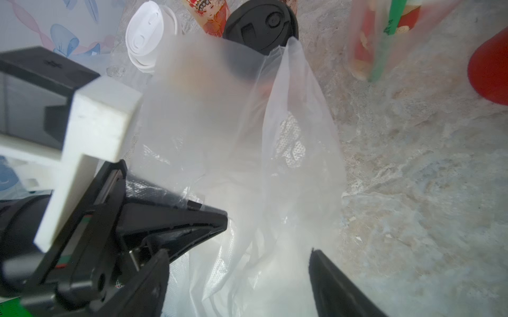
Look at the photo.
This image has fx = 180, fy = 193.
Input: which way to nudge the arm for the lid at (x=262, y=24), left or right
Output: right
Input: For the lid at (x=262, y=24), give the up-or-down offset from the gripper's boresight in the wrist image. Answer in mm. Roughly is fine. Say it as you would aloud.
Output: one hundred twenty-three millimetres up
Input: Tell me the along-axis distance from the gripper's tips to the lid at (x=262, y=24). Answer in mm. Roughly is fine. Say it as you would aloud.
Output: one hundred seventy millimetres
